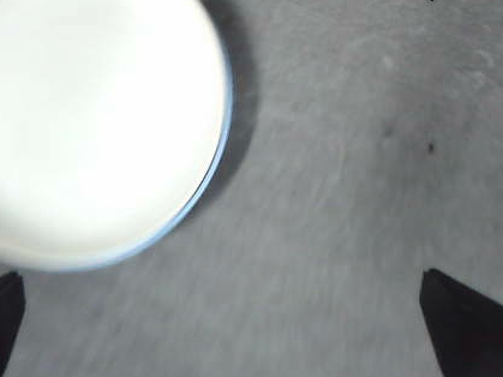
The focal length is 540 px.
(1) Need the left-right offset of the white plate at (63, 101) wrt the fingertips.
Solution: Left 10.3 cm.
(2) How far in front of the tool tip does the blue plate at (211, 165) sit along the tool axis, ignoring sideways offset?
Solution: 17.8 cm.
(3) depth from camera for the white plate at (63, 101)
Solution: 34.9 cm.
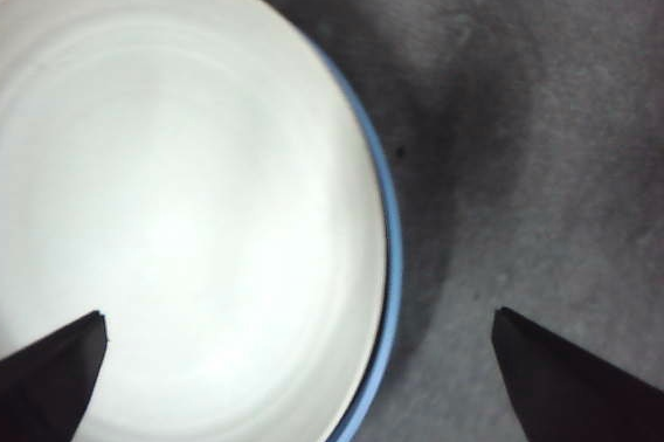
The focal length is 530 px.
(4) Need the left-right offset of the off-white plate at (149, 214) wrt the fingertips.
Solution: Left 6.3 cm.
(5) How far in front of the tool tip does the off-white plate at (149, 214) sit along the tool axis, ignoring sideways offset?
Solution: 9.8 cm.
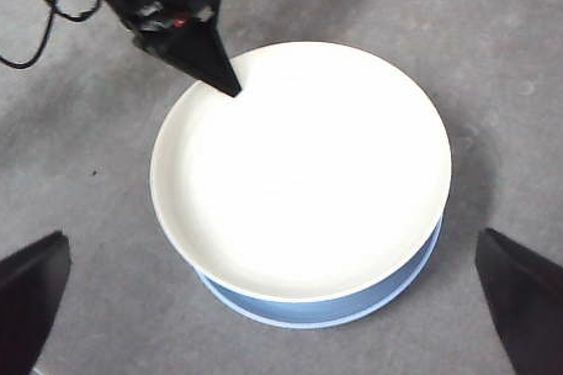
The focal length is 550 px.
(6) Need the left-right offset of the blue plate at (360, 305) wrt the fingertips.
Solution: Right 5.6 cm.
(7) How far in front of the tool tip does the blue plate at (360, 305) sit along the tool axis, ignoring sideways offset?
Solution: 18.3 cm.
